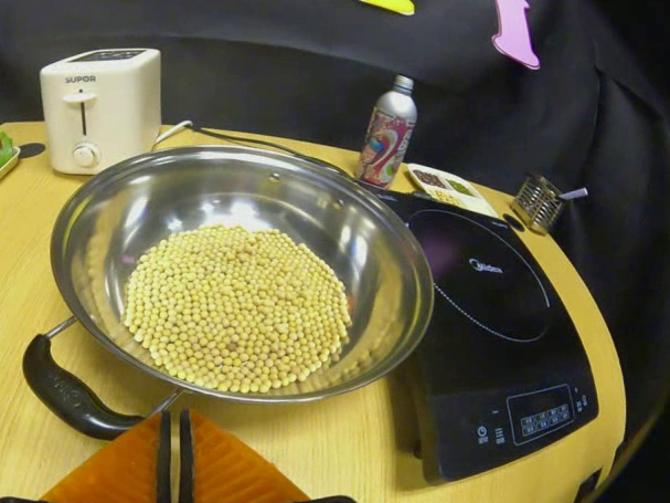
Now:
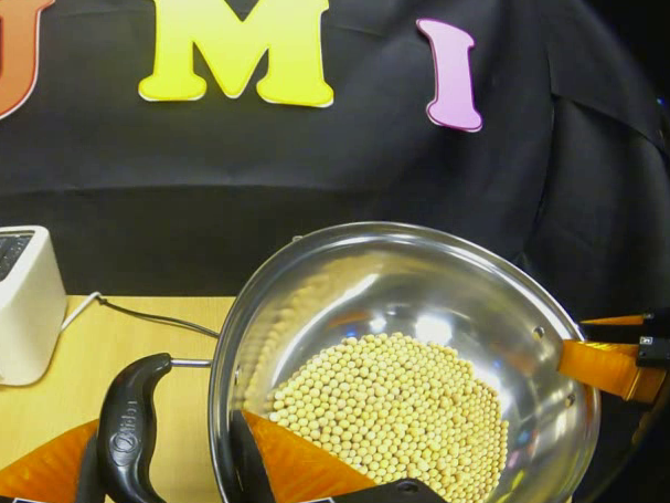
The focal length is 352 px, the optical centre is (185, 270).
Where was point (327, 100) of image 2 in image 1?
[409, 10]
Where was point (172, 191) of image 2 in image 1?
[270, 54]
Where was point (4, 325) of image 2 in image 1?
[127, 88]
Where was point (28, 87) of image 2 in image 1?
out of view
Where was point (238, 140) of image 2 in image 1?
[333, 23]
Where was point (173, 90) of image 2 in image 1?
out of view
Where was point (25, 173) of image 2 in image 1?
[130, 21]
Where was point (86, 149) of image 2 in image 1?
[194, 8]
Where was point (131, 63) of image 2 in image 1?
out of view
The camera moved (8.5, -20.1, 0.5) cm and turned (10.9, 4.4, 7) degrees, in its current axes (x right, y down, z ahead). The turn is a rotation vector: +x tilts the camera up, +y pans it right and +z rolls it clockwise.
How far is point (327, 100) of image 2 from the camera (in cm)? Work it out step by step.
Same point in image 1: (409, 10)
Lens distortion: too large to triangulate
Depth by eye: about 53.5 cm
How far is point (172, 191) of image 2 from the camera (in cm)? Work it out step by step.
Same point in image 1: (270, 54)
Lens distortion: too large to triangulate
Depth by eye: about 61.0 cm
